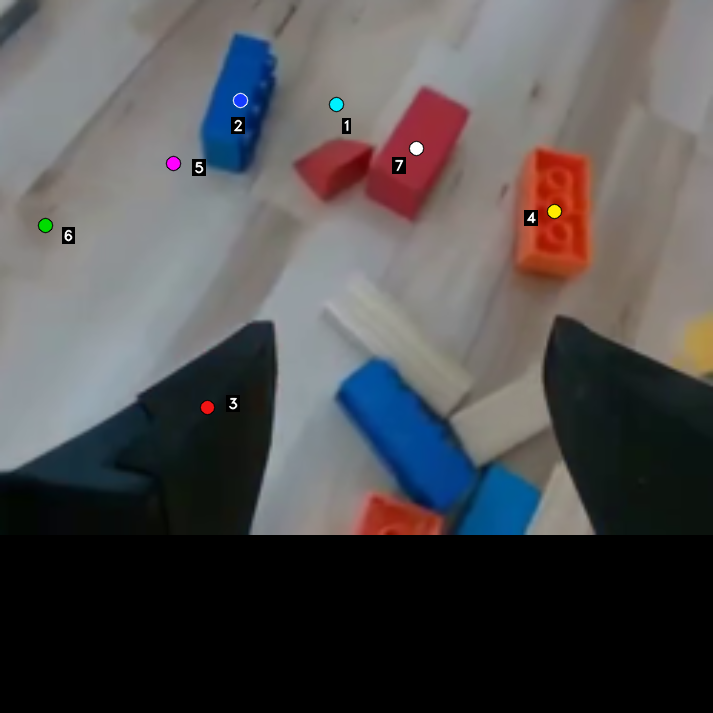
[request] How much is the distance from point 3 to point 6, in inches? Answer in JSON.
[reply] {"answer_in": 10.5}
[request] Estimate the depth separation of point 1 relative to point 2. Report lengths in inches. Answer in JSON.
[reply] {"answer_in": 1.9}
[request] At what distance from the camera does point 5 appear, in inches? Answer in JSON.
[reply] {"answer_in": 12.7}
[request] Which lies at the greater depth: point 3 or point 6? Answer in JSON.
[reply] {"answer": "point 6"}
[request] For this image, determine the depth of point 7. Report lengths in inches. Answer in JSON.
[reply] {"answer_in": 12.3}
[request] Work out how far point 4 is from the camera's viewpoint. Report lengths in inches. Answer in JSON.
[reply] {"answer_in": 13.0}
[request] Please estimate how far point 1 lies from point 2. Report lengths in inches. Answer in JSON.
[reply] {"answer_in": 2.6}
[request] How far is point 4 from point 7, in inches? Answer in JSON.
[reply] {"answer_in": 3.3}
